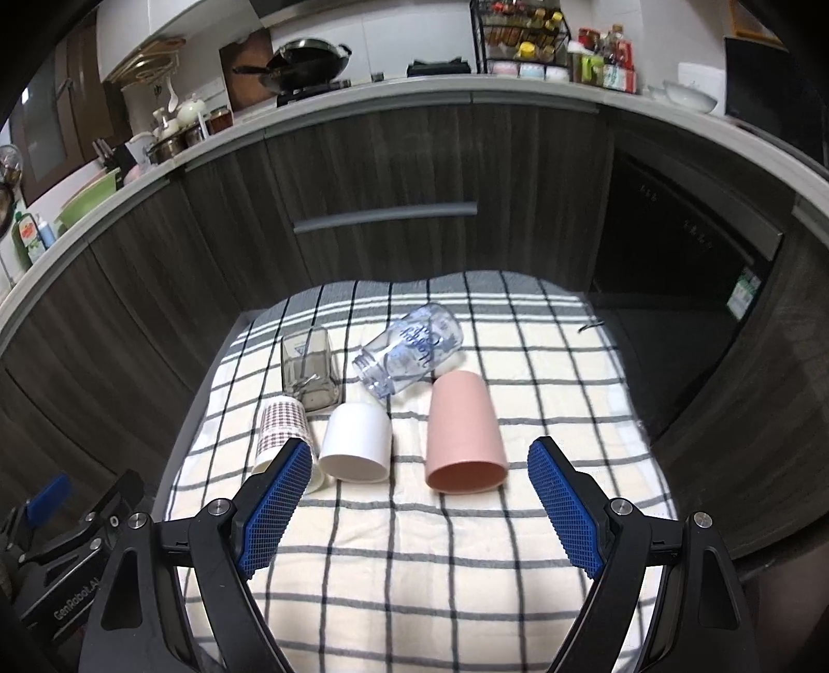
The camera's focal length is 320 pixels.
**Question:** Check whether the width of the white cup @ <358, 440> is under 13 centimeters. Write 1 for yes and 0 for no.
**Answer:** 1

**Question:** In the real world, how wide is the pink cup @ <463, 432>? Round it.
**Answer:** The width across the pink cup @ <463, 432> works out to 7 centimeters.

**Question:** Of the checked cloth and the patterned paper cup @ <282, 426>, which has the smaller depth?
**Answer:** When the checked cloth and the patterned paper cup @ <282, 426> are compared by distance to the camera, the closer is the checked cloth.

